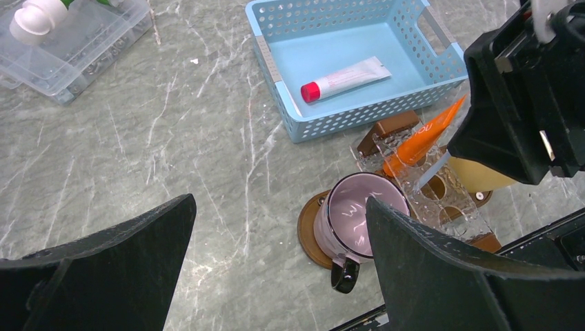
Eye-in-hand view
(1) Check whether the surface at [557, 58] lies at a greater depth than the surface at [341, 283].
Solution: Nope.
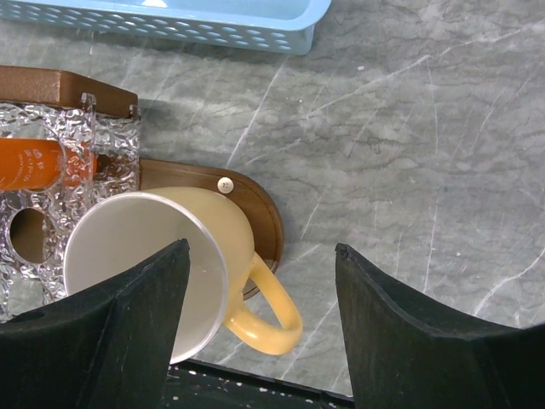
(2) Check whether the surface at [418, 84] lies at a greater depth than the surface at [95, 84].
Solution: Yep.
